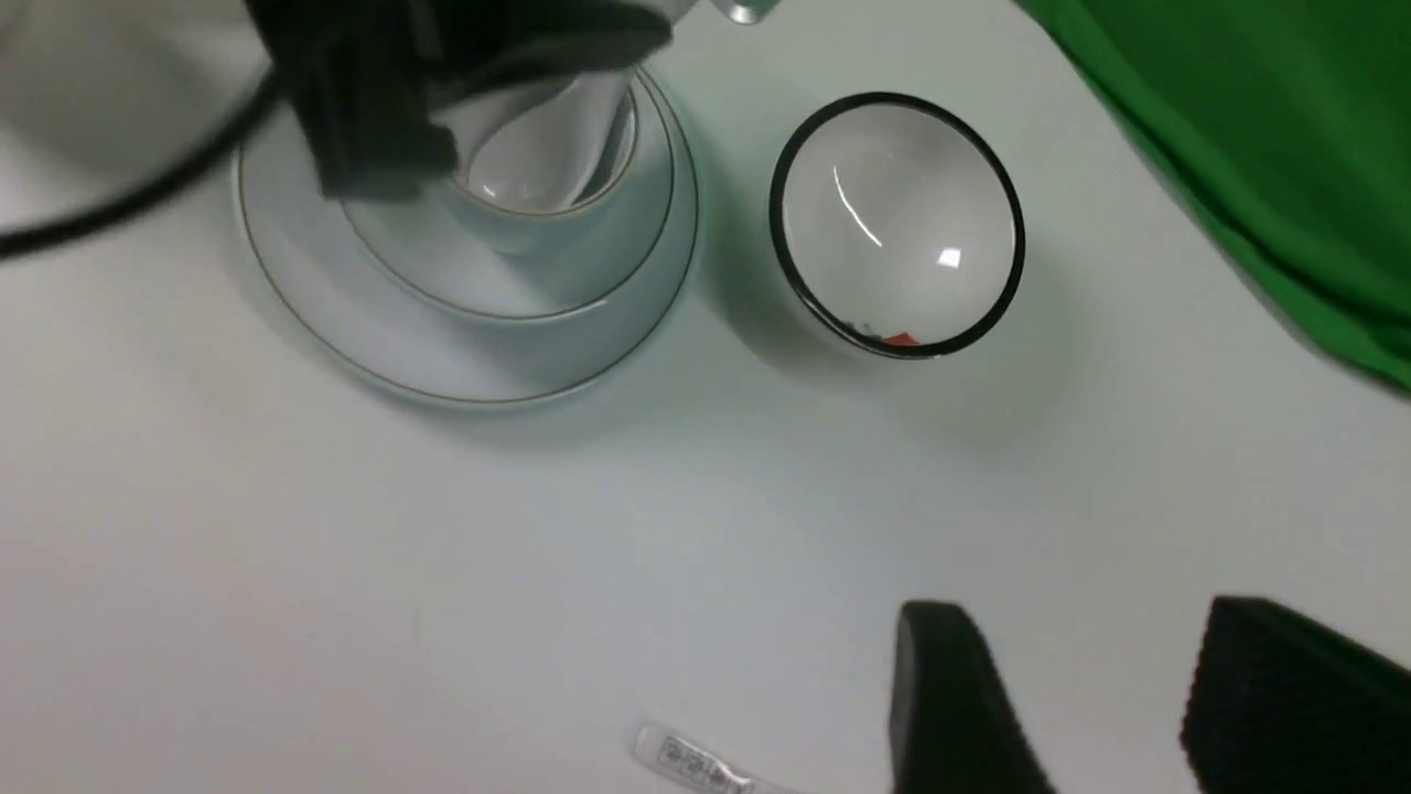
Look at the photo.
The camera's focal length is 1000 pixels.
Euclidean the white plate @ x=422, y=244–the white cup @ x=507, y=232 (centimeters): 5.9
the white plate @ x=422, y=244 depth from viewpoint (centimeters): 39.4
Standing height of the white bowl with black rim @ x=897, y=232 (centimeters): 5.5
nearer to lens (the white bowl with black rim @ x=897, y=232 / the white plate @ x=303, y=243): white plate
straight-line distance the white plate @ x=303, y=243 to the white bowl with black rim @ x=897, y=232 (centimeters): 24.4
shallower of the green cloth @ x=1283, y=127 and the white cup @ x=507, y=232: white cup
